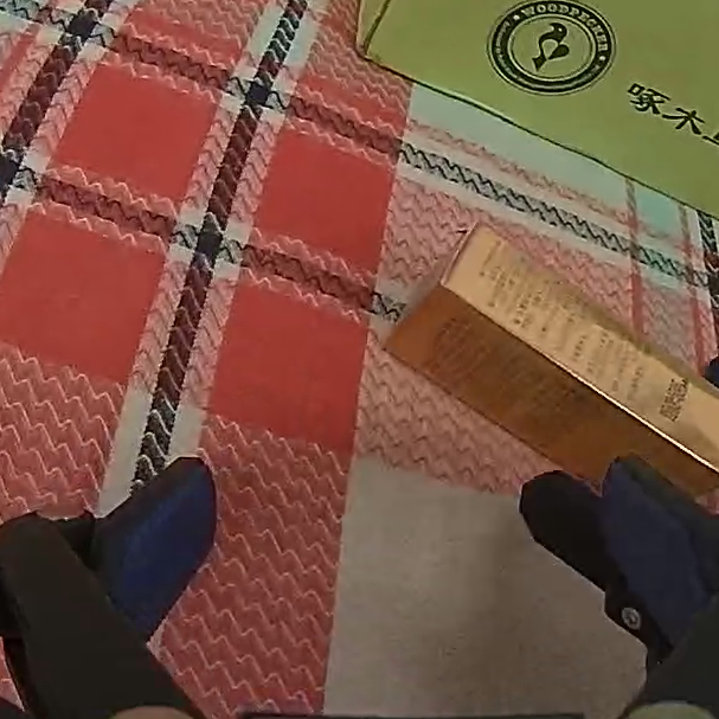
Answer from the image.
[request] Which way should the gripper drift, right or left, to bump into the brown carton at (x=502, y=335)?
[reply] right
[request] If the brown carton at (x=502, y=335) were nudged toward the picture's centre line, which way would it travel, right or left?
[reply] left
